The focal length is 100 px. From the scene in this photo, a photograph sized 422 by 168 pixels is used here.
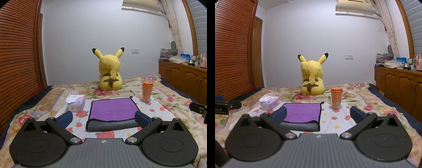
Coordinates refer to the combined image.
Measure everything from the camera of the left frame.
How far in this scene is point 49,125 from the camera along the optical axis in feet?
0.244

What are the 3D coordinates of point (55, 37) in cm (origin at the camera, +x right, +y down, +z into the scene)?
(-104.0, -109.2, 162.2)

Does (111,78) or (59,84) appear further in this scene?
(59,84)

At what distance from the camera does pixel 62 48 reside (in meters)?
1.712

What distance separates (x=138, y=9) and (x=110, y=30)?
0.907 metres

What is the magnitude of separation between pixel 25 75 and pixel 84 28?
1.496 metres

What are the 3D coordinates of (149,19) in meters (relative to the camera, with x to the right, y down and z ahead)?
(0.998, -1.579, 1.580)

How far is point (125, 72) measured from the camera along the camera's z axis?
1.961 metres

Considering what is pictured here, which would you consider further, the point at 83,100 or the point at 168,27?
the point at 168,27

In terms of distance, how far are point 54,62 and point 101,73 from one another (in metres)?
1.367

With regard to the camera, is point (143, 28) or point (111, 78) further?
point (143, 28)

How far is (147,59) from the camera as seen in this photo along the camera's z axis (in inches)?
74.06

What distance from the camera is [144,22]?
1607mm

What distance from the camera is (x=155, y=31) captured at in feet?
5.461

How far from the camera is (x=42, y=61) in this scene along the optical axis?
5.486 ft

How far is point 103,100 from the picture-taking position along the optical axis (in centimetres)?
70.8

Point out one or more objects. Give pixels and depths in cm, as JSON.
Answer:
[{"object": "light strawberry sheet", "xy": [159, 107], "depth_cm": 55.3}, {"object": "tissue box", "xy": [76, 103], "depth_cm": 55.7}, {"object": "yellow plush toy", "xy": [110, 72], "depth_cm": 91.6}, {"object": "towel", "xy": [112, 110], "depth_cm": 57.4}, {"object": "orange cup", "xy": [147, 91], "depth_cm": 61.5}]

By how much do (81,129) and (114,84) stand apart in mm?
590
